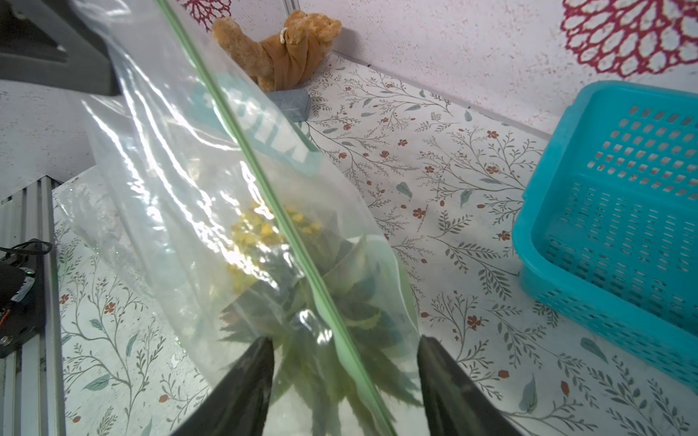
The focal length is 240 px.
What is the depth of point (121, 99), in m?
0.104
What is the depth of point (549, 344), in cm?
24.8
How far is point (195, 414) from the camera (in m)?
0.061
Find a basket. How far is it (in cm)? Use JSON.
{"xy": [607, 226], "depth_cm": 29.8}
